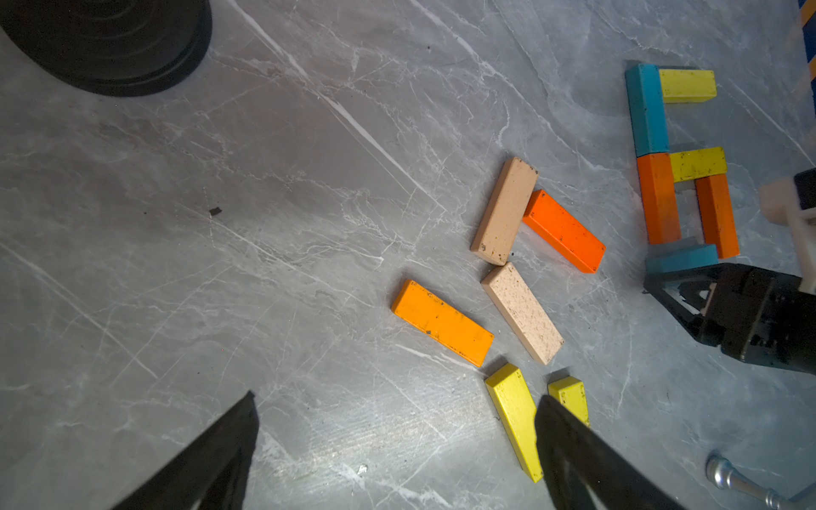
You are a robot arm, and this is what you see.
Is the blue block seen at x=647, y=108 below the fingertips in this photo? no
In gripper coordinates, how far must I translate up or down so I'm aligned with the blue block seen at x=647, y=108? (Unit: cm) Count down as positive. -7.8
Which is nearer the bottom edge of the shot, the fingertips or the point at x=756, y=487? the point at x=756, y=487
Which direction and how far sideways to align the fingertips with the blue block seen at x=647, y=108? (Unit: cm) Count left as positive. -26.3
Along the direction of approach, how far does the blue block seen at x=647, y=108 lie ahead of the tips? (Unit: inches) 10.6
